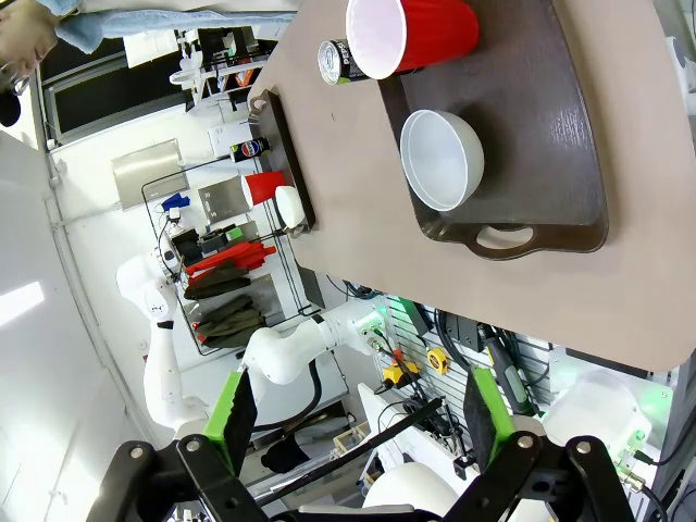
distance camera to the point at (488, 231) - 44 centimeters
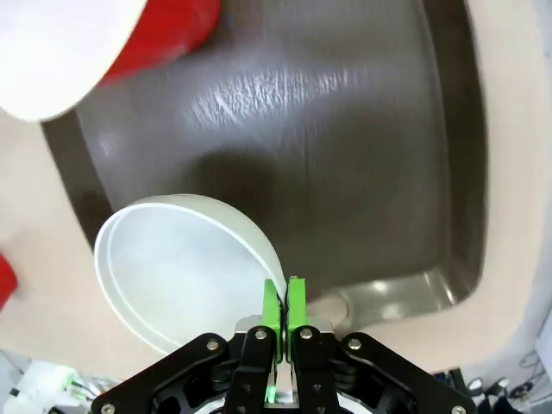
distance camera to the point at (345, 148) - 19 centimeters
